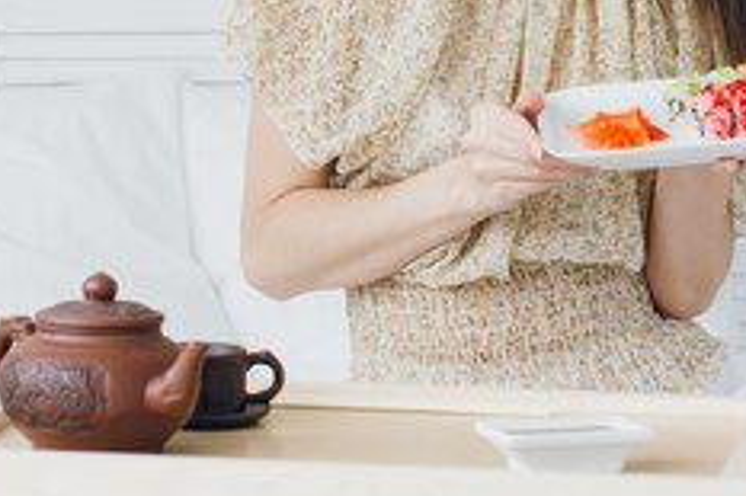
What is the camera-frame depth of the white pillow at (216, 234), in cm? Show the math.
Opposite edges: (187, 87), (333, 384)
True span across the line of sight ~ 37.3 cm
Span in pixels = sqrt((333 - 187)**2 + (384 - 87)**2) = 331 px
Focal length ~ 2390 px
Depth = focal length * true span / span in pixels = 2390 * 37.3 / 331 = 269.3 cm
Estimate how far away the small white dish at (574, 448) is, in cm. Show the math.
Opposite edges: (479, 435), (649, 435)
True span across the line of sight ~ 10.2 cm
Span in pixels = 649 - 479 = 170 px
Depth = focal length * true span / span in pixels = 2390 * 10.2 / 170 = 143.4 cm
